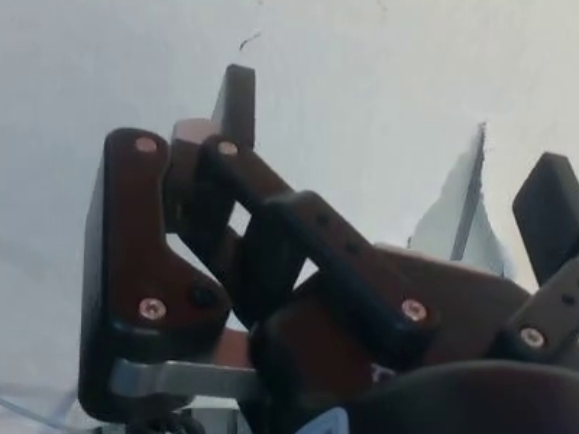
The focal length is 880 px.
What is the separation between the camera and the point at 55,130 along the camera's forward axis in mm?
552

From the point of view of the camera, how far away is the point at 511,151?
56.3cm

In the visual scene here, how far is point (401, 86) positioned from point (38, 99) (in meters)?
0.22

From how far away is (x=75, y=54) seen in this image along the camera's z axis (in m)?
0.52

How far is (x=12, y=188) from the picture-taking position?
58.5cm

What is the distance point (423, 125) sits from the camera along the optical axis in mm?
550

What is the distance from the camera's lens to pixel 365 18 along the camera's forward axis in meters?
0.50

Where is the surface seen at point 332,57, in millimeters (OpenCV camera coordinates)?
(25, -93, 517)

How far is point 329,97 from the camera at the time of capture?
53.6cm

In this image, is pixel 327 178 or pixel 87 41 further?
pixel 327 178

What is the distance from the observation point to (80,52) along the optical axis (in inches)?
20.29

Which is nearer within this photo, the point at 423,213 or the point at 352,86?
the point at 352,86

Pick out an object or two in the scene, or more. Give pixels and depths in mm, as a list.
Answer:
- white cloth (38, 80): 528 mm

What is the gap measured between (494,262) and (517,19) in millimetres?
183

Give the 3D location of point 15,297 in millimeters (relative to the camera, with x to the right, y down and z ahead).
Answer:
(-204, 60, 654)

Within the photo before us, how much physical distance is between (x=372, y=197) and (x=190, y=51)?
0.519 ft

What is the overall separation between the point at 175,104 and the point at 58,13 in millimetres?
85
